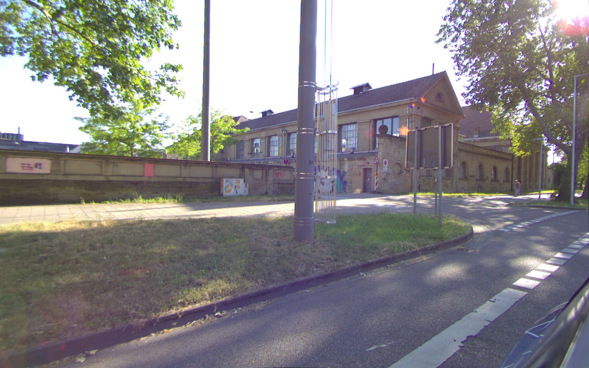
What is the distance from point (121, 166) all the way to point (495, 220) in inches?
558

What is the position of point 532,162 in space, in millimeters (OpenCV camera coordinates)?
(39145, -2819, 49383)

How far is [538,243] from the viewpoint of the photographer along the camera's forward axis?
7.27 metres

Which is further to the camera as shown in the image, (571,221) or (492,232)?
(571,221)

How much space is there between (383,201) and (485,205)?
5.68 meters

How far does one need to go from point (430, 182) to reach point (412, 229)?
22.6 meters

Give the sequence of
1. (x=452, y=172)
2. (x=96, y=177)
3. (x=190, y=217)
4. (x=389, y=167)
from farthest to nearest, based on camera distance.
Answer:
1. (x=452, y=172)
2. (x=389, y=167)
3. (x=96, y=177)
4. (x=190, y=217)

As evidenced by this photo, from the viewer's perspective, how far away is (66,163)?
10965mm

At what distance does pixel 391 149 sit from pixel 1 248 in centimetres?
2333

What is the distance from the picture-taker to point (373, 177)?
80.3ft

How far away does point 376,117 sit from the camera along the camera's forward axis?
97.0ft

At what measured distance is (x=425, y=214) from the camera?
1049 centimetres

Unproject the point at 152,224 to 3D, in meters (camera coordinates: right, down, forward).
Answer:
(-3.30, 1.02, 7.31)

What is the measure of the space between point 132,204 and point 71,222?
402 centimetres

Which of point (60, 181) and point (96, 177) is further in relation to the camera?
point (96, 177)

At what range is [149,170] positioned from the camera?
41.9 ft

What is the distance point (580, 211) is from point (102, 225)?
67.6 feet

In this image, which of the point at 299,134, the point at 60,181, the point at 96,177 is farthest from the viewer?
the point at 96,177

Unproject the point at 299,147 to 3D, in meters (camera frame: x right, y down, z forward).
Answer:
(0.19, -0.68, 6.41)

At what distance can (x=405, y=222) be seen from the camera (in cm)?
872

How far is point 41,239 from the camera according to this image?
5.55 meters

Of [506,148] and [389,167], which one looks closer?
[389,167]

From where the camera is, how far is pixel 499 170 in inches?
1616
